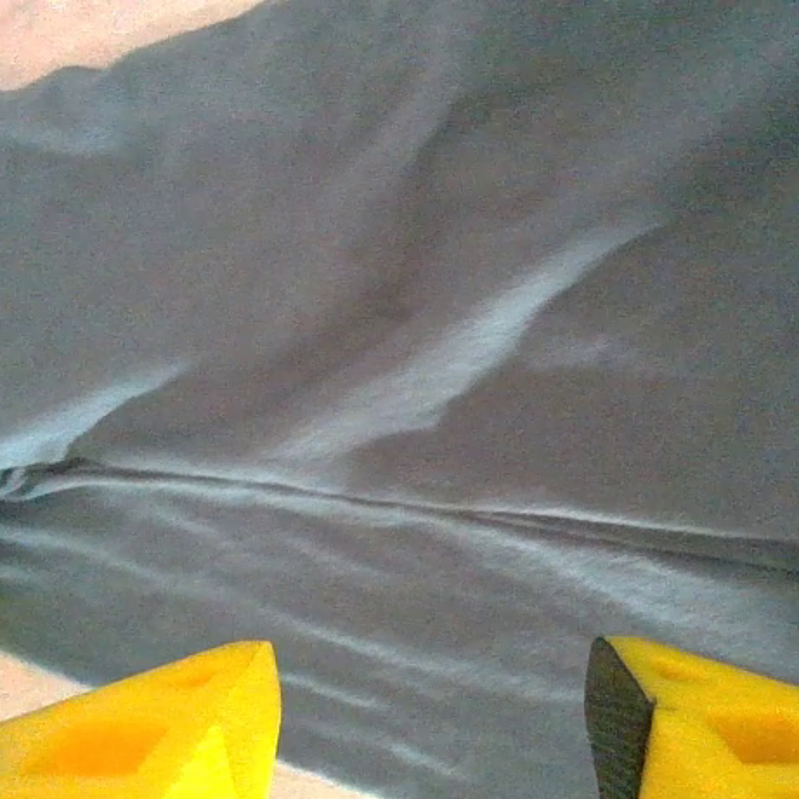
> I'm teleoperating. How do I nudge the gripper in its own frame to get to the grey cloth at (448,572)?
right by 0.6 cm; down by 5.2 cm; forward by 8.6 cm
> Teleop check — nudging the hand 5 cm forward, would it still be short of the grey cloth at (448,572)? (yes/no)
yes
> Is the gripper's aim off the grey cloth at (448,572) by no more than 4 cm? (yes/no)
no
